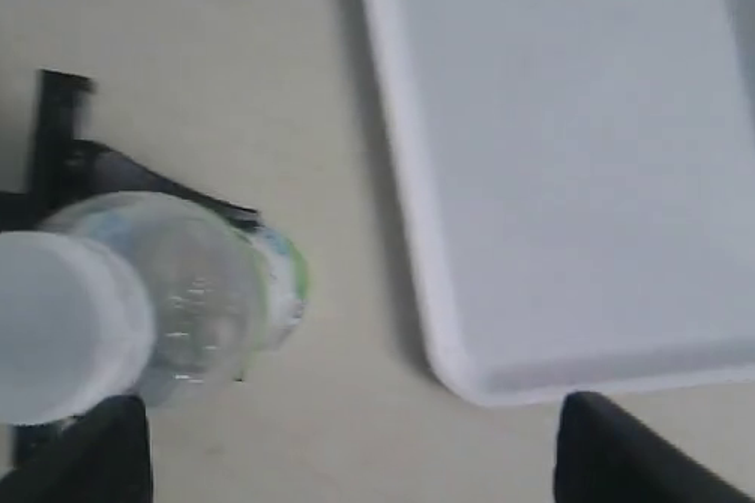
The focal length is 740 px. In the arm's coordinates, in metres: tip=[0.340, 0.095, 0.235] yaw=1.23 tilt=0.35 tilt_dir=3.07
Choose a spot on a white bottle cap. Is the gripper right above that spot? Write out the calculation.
White bottle cap: at (41, 317)
Going straight down, the gripper lands at: (388, 299)
Offset right in the image ≈ -0.064 m
Offset up in the image ≈ 0.018 m (measured in the arm's xy plane; from this camera angle, the point appears below the landing spot)
Image right, in the arm's axes = (cos(yaw), sin(yaw)) = (cos(1.23), sin(1.23)) = (0.334, 0.942)
Image up, in the arm's axes = (-sin(yaw), cos(yaw)) = (-0.942, 0.334)
Move = offset right × image right + offset up × image up = -0.064 × (0.334, 0.942) + 0.018 × (-0.942, 0.334) = (-0.038, -0.054) m
Target = tip + move = (0.340, 0.095) + (-0.038, -0.054) = (0.302, 0.041) m
Length of the move = √((-0.038)² + (-0.054)²) = 0.066 m
Lined up (within 0.02 m)? 0.066 ≥ 0.02, so no
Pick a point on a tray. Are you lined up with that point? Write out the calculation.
Tray: at (605, 165)
Going straight down, the gripper lands at: (388, 299)
Offset right in the image ≈ 0.106 m
Offset up in the image ≈ 0.069 m
Image right, in the arm's axes = (cos(yaw), sin(yaw)) = (cos(1.23), sin(1.23)) = (0.334, 0.942)
Image up, in the arm's axes = (-sin(yaw), cos(yaw)) = (-0.942, 0.334)
Move = offset right × image right + offset up × image up = 0.106 × (0.334, 0.942) + 0.069 × (-0.942, 0.334) = (-0.030, 0.123) m
Target = tip + move = (0.340, 0.095) + (-0.030, 0.123) = (0.310, 0.218) m
Length of the move = √((-0.030)² + 0.123²) = 0.127 m
Lined up (within 0.02 m)? 0.127 ≥ 0.02, so no
